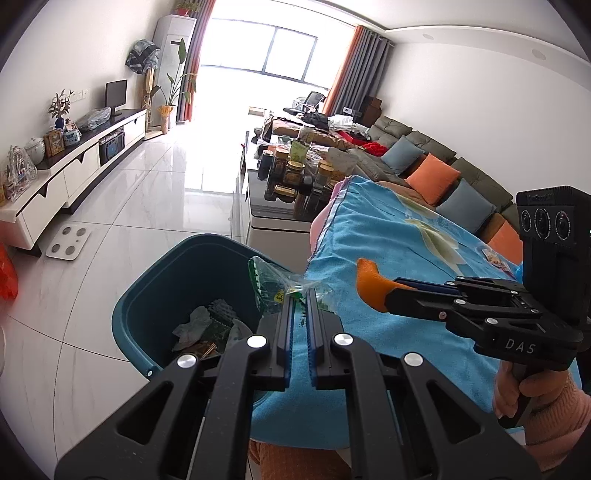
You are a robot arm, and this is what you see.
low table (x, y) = [281, 207]
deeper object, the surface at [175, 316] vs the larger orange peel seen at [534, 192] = larger orange peel not found
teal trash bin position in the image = [155, 295]
